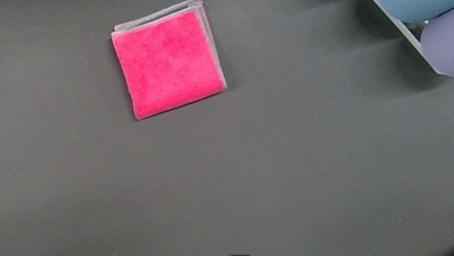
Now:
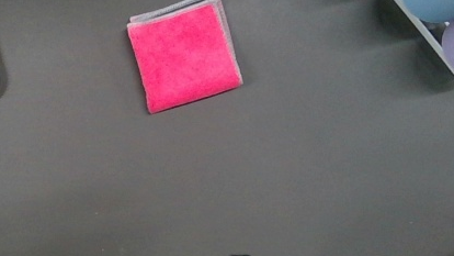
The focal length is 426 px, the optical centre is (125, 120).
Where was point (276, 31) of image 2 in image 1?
[259, 35]
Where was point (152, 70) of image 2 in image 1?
[138, 77]
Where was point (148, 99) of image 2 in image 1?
[135, 106]
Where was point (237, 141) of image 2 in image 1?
[224, 144]
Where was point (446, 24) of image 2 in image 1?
[426, 23]
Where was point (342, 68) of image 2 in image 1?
[326, 70]
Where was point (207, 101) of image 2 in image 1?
[193, 106]
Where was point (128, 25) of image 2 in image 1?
[113, 34]
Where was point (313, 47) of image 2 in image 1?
[296, 50]
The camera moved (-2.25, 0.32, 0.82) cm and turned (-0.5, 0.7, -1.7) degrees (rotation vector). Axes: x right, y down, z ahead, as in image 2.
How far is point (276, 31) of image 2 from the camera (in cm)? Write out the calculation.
Same point in image 1: (259, 35)
Lens distortion: small
With the camera's turn undone = (259, 35) rotated by (0.5, -0.7, 1.7) degrees = (256, 35)
Parallax in x = 256 - 276 = -20 px
Pixels from centre = 256 - 125 = 131 px
Depth = (focal length · move right - pixels from centre · move ahead) / parallax = (426 · (-2.25) - 131 · 0.82) / (-20) = (-958.5 - 107.42) / (-20) = -1065.92 / (-20) = 53.3 cm
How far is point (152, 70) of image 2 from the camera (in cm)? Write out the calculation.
Same point in image 1: (138, 77)
Lens distortion: small
With the camera's turn undone = (138, 77) rotated by (0.5, -0.7, 1.7) degrees = (134, 74)
Parallax in x = 134 - 152 = -18 px
Pixels from centre = 134 - 125 = 9 px
Depth = (focal length · move right - pixels from centre · move ahead) / parallax = (426 · (-2.25) - 9 · 0.82) / (-18) = (-958.5 - 7.38) / (-18) = -965.88 / (-18) = 53.7 cm
